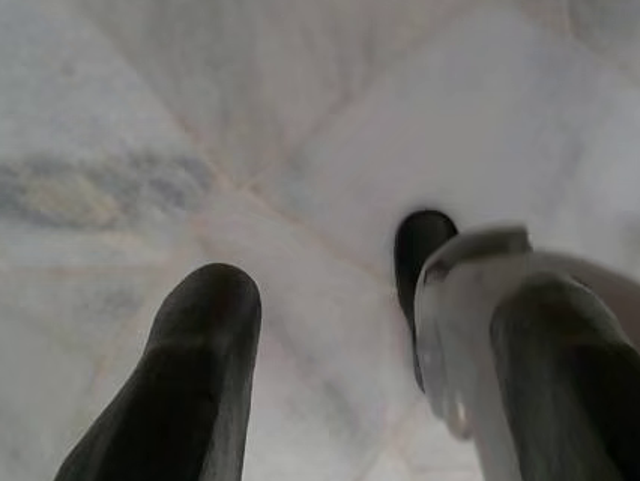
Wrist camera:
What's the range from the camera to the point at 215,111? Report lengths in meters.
around 0.633 m
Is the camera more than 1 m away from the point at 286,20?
no
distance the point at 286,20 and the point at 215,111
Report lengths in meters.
around 0.114 m
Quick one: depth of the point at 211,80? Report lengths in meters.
around 0.630 m
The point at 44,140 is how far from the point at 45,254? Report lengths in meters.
around 0.122 m
